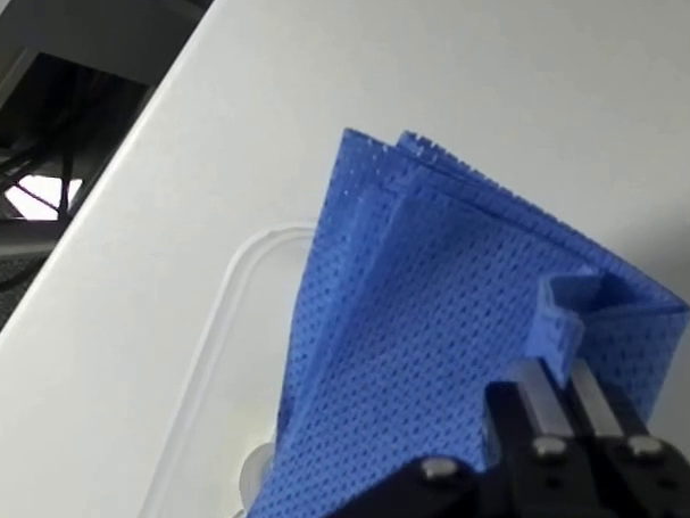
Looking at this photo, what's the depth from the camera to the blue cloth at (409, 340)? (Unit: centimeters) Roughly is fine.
around 20 centimeters
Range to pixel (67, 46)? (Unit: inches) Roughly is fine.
around 26 inches
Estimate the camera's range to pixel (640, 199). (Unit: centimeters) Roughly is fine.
around 25 centimeters
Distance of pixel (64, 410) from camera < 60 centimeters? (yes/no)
yes
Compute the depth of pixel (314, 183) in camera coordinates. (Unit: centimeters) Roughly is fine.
around 28 centimeters
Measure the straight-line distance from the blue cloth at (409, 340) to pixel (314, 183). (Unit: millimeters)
around 96 millimeters
